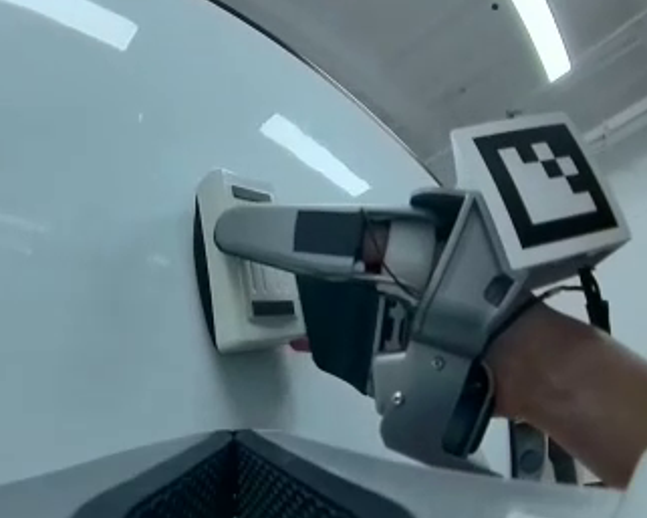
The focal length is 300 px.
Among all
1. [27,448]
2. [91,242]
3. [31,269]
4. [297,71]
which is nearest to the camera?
[27,448]

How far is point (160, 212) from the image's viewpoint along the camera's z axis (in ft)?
0.576

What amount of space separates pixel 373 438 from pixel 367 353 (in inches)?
6.19

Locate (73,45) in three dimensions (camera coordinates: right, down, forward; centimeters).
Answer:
(-17.2, -17.0, 15.1)

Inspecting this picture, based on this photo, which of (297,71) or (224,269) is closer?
(224,269)

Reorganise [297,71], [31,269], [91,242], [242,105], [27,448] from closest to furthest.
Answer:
[27,448]
[31,269]
[91,242]
[242,105]
[297,71]

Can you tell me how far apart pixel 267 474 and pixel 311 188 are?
276mm

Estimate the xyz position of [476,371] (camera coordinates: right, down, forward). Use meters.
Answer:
(0.067, 0.046, 0.127)

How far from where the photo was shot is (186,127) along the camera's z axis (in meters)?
0.214

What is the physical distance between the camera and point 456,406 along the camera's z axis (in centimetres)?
12.1

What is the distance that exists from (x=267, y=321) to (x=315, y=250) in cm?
5.2

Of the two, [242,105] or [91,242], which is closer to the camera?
[91,242]

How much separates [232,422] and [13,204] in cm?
18.6

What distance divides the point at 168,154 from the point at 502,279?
0.210 m

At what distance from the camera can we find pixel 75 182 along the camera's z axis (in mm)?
135

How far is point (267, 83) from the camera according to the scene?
324 millimetres

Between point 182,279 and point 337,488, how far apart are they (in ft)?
0.493

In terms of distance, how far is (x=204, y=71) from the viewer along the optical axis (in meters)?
0.251

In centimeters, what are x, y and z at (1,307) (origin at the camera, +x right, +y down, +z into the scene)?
(-14.9, 2.2, 8.9)

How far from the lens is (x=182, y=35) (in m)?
0.244

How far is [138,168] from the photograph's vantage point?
171 mm

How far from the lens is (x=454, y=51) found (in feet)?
5.994

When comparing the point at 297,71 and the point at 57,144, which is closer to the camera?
the point at 57,144
